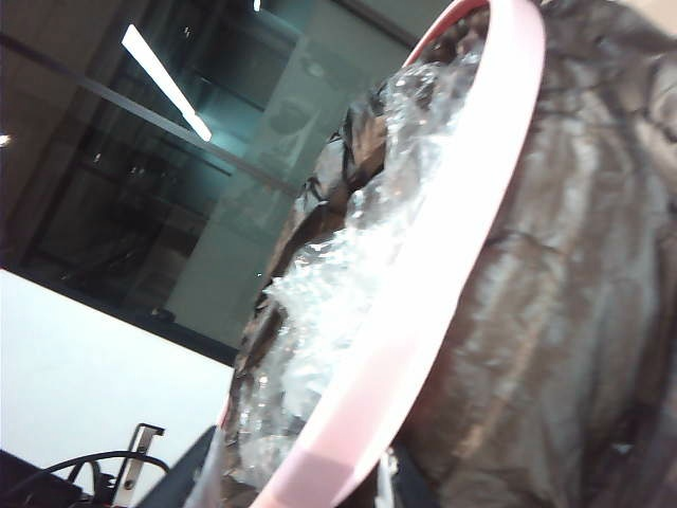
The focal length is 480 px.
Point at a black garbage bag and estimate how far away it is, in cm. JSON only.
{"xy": [560, 307], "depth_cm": 10.4}
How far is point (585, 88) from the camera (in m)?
0.124
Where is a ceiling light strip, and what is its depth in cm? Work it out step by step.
Pixel: (164, 80)
Edge pixels: (126, 32), (208, 141)
Span in pixels = √((208 − 126)² + (141 − 32)²) = 136 px
Actual span ≈ 73.0 cm
Distance from the camera = focal length × actual span ÷ span in pixels = 480 × 73.0 ÷ 136 = 257.6 cm
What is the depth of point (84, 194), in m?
2.817
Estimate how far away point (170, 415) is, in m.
1.033
